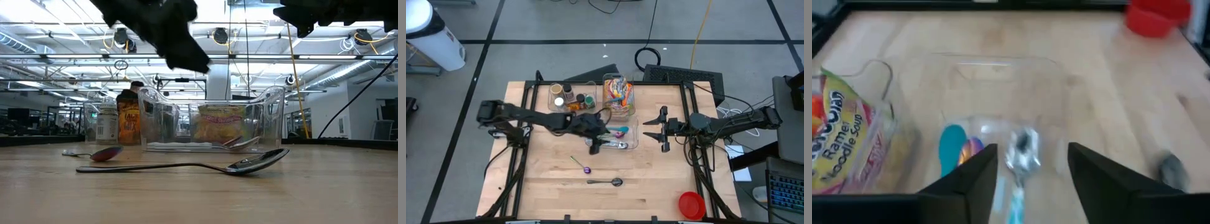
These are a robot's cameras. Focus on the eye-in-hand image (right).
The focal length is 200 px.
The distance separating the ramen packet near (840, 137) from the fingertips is 16 cm.
